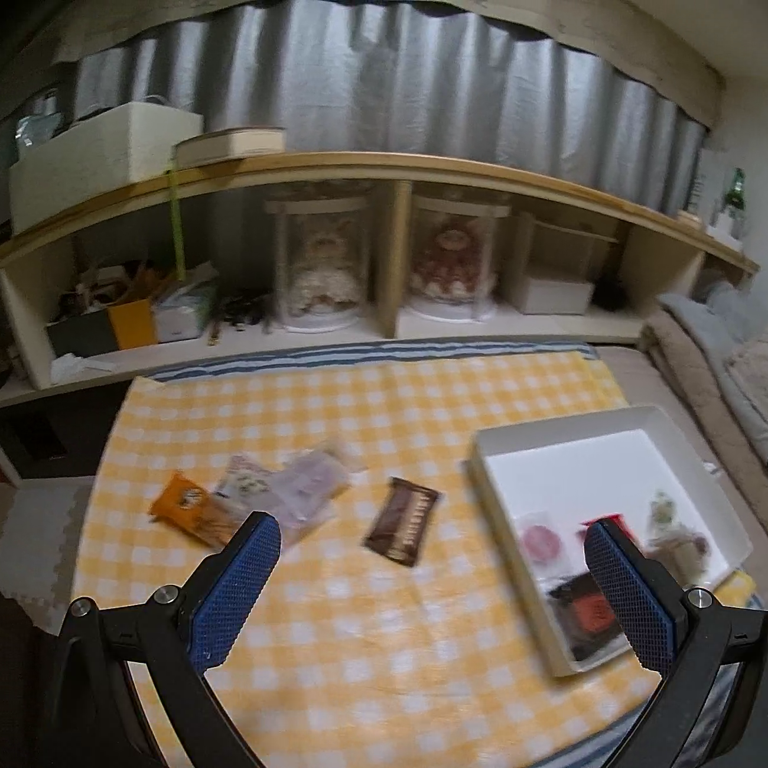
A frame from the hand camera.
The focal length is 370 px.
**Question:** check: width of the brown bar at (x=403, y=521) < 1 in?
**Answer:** Nope.

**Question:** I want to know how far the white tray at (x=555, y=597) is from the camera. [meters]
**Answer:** Roughly 0.297 m from the viewpoint.

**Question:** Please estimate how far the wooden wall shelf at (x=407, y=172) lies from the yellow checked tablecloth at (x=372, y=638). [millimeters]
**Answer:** About 516 mm.

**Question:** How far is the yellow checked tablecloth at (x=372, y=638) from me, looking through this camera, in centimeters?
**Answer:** Roughly 26.7 cm.

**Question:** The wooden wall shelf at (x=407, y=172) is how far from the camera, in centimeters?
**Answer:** Approximately 40.3 cm.

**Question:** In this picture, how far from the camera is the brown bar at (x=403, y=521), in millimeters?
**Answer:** 352 mm from the camera.

